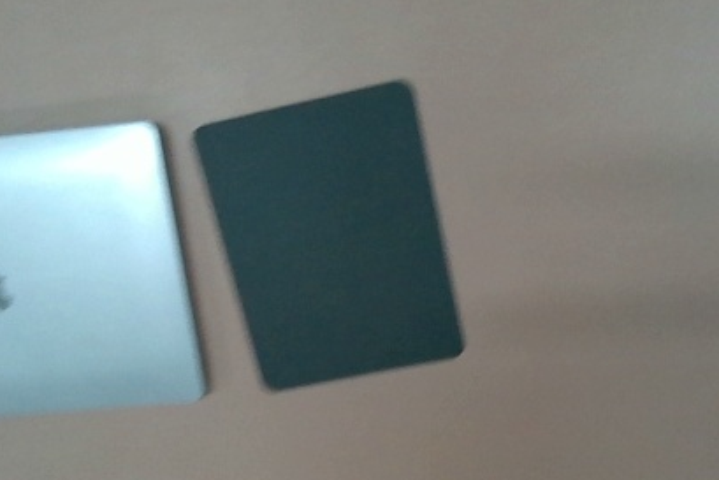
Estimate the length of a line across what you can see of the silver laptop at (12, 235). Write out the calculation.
Actual span ≈ 21.1 cm
Edge pixels: (4, 138), (27, 412)
Apparent span = √((27 - 4)² + (412 - 138)²) = 275 px
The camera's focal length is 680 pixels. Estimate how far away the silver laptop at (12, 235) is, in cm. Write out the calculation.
Depth = focal length · actual span / apparent span = 680 · 21.1 / 275 = 52.2 cm
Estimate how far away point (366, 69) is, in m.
0.47
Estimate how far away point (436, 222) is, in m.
0.50
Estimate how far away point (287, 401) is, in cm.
54.4
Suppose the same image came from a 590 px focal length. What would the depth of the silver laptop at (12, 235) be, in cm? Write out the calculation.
Depth = focal length · actual span / apparent span = 590 · 21.1 / 275 = 45.3 cm
